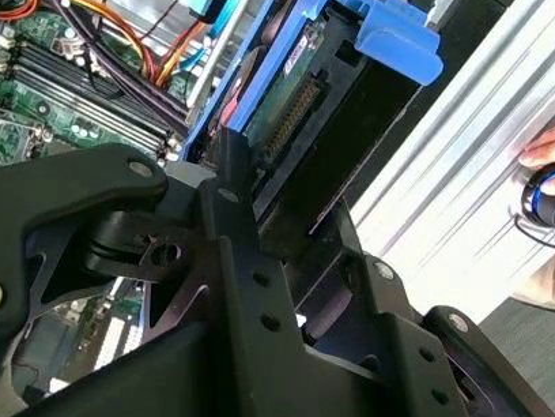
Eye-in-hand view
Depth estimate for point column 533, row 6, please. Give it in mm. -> 417 millimeters, roughly.
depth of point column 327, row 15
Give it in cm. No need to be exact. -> I'd estimate 13 centimeters.
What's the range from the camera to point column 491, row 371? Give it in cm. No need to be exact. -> Roughly 11 centimeters.
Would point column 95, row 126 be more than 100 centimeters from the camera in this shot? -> No
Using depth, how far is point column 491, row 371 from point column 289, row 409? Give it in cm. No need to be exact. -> It comes to 6 centimeters.
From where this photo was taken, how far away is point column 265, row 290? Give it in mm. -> 89 millimeters or so.
